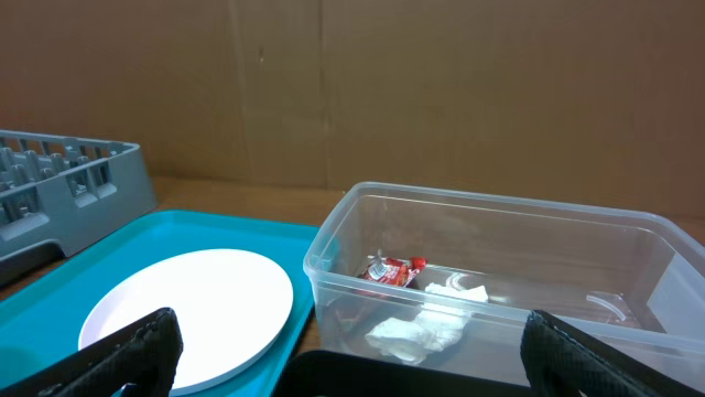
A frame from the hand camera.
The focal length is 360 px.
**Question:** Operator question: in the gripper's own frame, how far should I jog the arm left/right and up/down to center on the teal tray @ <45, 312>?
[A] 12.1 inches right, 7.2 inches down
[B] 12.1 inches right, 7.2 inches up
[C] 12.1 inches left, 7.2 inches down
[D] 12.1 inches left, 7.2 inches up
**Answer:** C

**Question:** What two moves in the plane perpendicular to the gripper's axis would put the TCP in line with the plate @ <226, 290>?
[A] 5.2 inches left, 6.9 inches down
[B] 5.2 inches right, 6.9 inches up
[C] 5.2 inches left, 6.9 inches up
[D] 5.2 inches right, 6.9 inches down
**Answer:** A

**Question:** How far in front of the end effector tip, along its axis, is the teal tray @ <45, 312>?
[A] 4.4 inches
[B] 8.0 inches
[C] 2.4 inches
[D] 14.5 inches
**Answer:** B

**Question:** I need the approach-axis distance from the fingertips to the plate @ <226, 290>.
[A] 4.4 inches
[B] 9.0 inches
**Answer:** B

